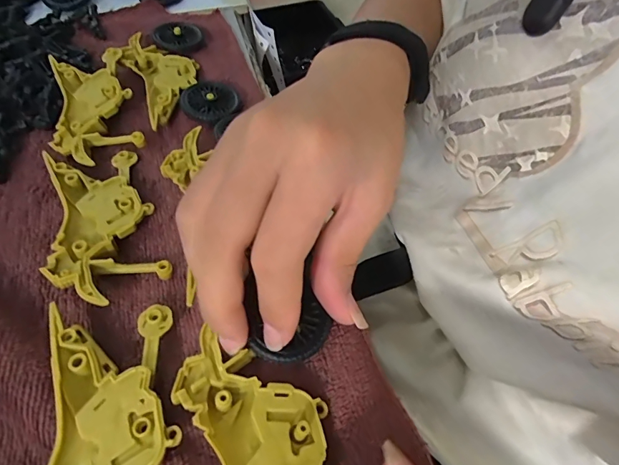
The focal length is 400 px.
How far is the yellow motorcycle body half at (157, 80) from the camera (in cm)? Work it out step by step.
Endpoints: (198, 63), (151, 128)
Physical size: about 5.6 cm
Size in the image = sqrt((198 - 151)^2 + (128 - 63)^2) = 80 px
Depth = focal length * physical size / size in the image = 400 * 5.6 / 80 = 28.0 cm
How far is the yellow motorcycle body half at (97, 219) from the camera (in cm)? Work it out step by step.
Endpoints: (43, 151), (170, 277)
Physical size: about 9.1 cm
Size in the image = sqrt((170 - 43)^2 + (277 - 151)^2) = 179 px
Depth = focal length * physical size / size in the image = 400 * 9.1 / 179 = 20.3 cm
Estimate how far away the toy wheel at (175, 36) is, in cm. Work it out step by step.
Endpoints: (152, 38), (204, 38)
Physical size: about 4.1 cm
Size in the image = 204 - 152 = 52 px
Depth = focal length * physical size / size in the image = 400 * 4.1 / 52 = 31.5 cm
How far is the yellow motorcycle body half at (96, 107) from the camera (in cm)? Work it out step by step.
Endpoints: (49, 56), (144, 145)
Physical size: about 8.2 cm
Size in the image = sqrt((144 - 49)^2 + (145 - 56)^2) = 130 px
Depth = focal length * physical size / size in the image = 400 * 8.2 / 130 = 25.2 cm
